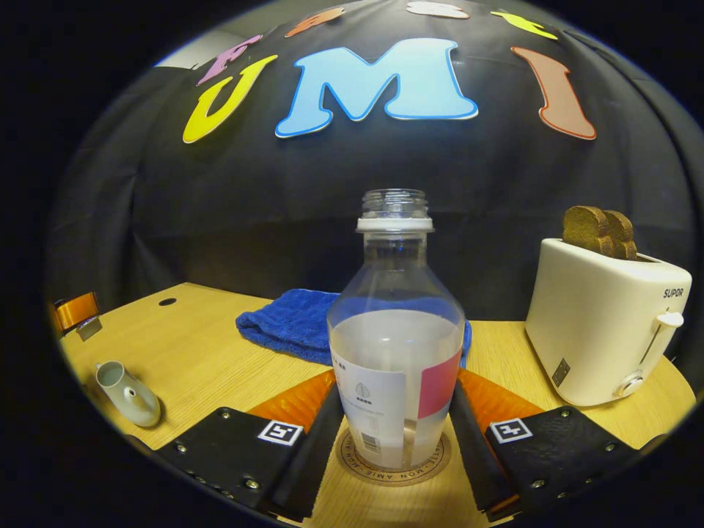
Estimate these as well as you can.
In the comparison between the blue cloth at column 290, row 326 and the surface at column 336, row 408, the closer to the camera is the surface at column 336, row 408.
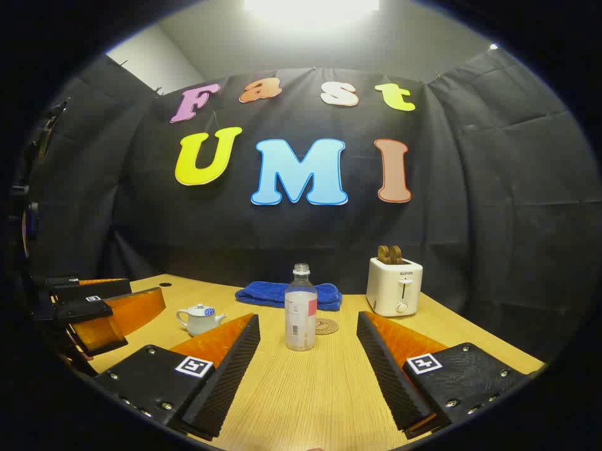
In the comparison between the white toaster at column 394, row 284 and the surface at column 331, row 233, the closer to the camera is the white toaster at column 394, row 284.
